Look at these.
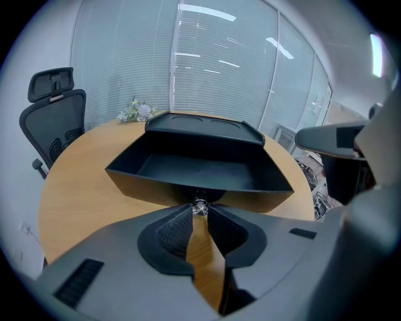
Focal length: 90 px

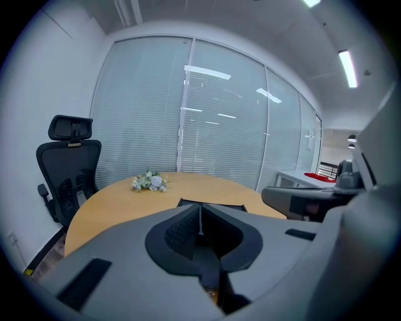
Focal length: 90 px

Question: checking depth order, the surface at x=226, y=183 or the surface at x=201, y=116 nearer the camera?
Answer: The surface at x=226, y=183.

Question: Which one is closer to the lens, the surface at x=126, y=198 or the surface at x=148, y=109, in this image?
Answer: The surface at x=126, y=198.

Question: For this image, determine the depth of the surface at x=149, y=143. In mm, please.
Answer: ~802 mm.

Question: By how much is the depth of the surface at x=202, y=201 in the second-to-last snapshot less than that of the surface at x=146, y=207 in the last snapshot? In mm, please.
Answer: 234 mm.

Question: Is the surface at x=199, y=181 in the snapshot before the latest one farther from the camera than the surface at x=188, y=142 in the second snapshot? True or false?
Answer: False.

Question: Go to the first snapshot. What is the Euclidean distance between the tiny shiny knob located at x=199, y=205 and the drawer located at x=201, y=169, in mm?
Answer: ~71 mm.

